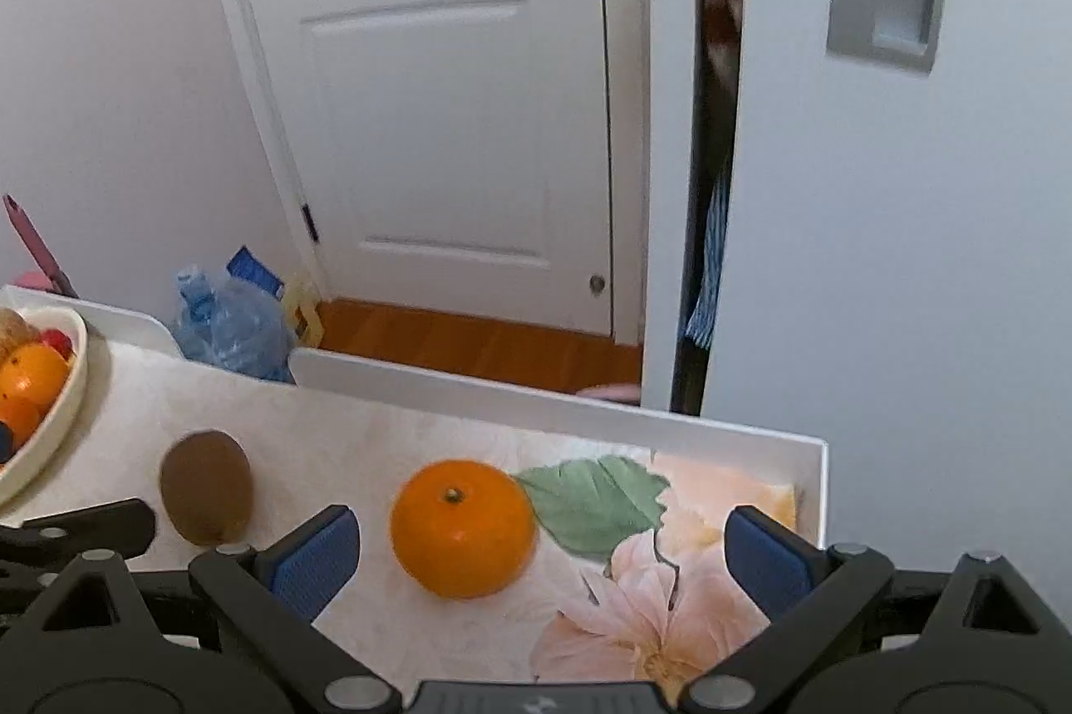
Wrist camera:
Could you tell me whether the orange at (x=462, y=521) would fit into a gap 80mm wide? Answer yes or no.
yes
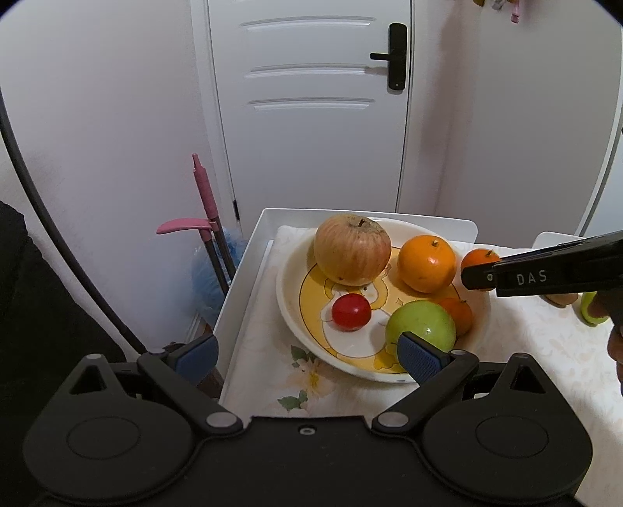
Could you tell me whether the red cherry tomato would fit into a gap 20mm wide? Answer yes or no.
no
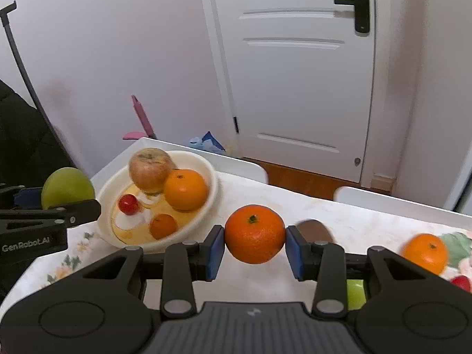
Could you tell me whether the tangerine at (x=184, y=190) would fit into a gap 20mm wide? Answer yes or no.
no
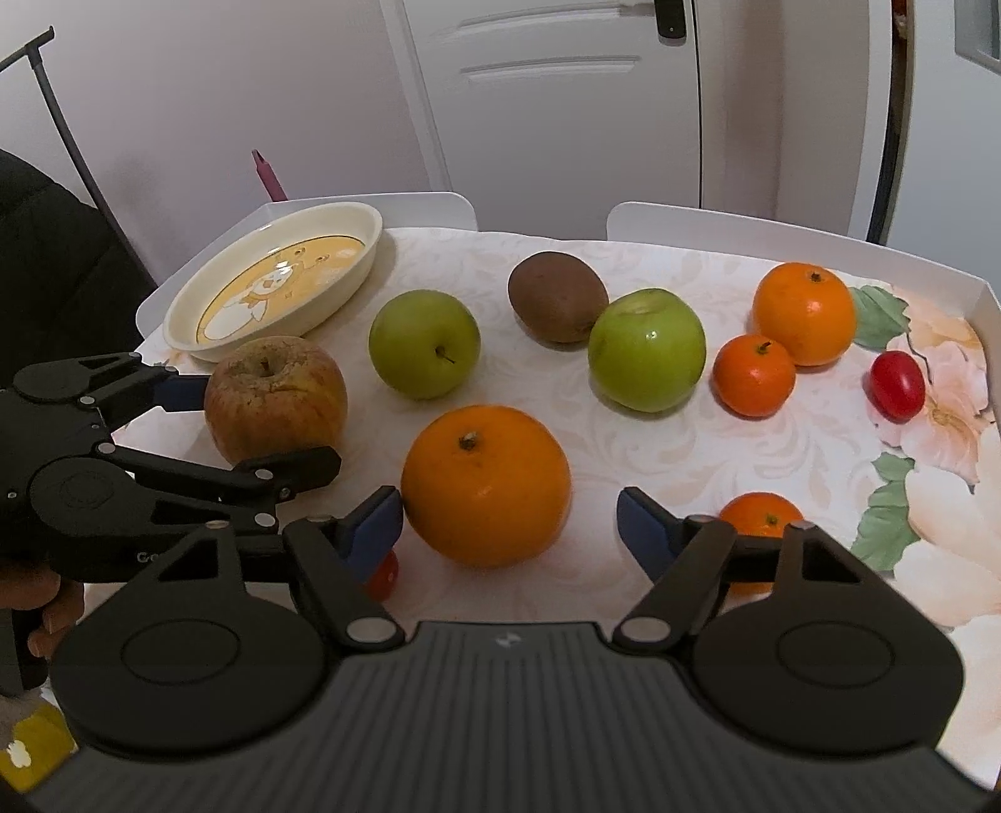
Could you tell me whether the green apple at (x=648, y=339) would fit into a gap 110mm wide? Answer yes or no.
yes
